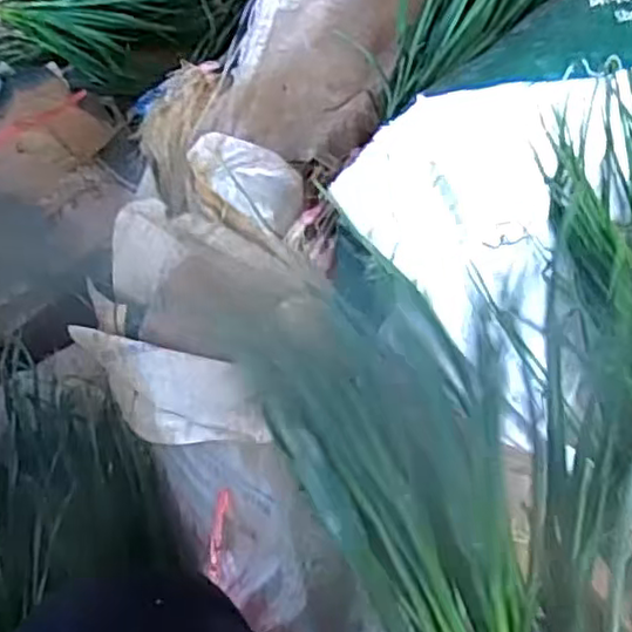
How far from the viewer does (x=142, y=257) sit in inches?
30.91

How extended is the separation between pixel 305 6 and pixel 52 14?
0.720 metres

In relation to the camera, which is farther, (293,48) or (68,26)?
(68,26)

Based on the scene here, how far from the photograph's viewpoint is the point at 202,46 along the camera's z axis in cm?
114.8

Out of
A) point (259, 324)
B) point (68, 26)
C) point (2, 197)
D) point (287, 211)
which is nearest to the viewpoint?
point (259, 324)

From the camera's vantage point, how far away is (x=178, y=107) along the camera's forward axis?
39.91 inches

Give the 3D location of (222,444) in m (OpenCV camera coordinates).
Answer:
(-0.078, 0.108, 0.635)

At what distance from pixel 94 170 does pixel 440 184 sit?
0.725m

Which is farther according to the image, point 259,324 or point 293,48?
point 293,48

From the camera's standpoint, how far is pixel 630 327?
0.542 meters

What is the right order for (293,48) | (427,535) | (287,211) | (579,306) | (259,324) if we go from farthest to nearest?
(293,48) → (287,211) → (259,324) → (579,306) → (427,535)

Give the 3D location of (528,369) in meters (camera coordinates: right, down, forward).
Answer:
(0.157, 0.040, 0.558)

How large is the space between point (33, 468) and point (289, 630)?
1.097ft

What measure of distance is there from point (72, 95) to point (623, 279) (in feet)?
3.274

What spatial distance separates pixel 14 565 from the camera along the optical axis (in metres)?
0.690

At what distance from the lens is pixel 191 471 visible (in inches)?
26.77

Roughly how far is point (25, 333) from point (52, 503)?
0.914 feet

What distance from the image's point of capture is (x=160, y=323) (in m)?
0.712

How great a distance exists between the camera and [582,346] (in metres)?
0.579

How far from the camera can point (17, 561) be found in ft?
2.271

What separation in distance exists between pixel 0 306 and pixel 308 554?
62.0cm

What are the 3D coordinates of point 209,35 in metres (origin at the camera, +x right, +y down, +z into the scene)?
(-0.161, -0.424, 1.156)
